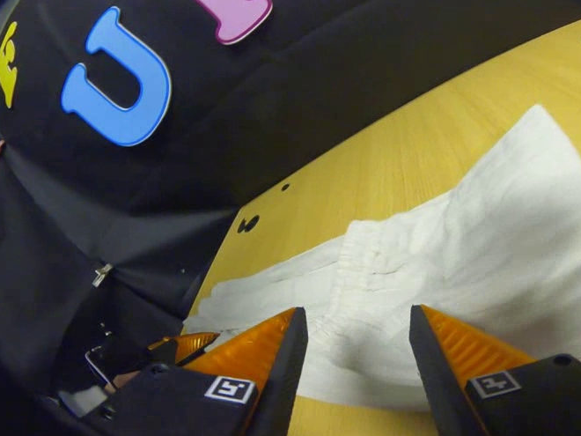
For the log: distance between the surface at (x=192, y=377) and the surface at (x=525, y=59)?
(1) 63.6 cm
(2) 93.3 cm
(1) 63.6 cm
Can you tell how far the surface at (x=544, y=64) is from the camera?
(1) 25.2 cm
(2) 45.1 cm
(1) 25.2 cm
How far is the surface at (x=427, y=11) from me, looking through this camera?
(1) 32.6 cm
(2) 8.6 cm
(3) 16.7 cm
(1) 32.6 cm
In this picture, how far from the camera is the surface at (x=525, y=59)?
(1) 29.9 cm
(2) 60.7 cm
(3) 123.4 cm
(1) 29.9 cm
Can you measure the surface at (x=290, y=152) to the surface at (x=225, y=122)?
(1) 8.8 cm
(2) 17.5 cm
(2) 17.5 cm
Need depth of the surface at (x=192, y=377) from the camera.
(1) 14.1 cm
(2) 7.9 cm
(2) 7.9 cm
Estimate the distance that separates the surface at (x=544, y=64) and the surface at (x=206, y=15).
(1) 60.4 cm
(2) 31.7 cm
(1) 60.4 cm
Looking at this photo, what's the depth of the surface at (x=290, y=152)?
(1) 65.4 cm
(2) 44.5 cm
(1) 65.4 cm
